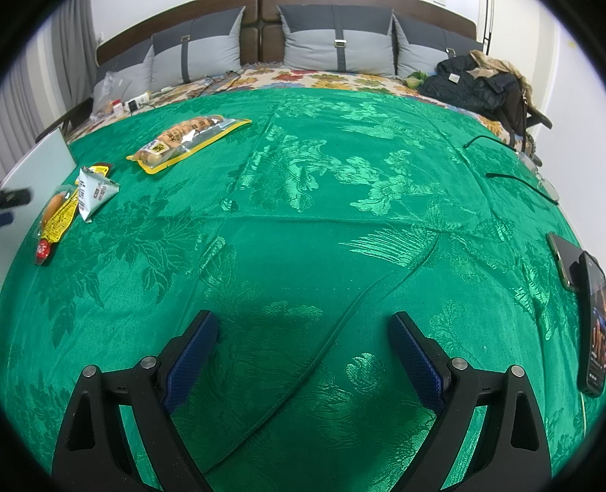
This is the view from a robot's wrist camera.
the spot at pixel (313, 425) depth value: 0.086m
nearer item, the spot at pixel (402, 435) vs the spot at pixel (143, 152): the spot at pixel (402, 435)
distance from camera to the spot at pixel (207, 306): 0.123m
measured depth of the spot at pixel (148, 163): 0.197m
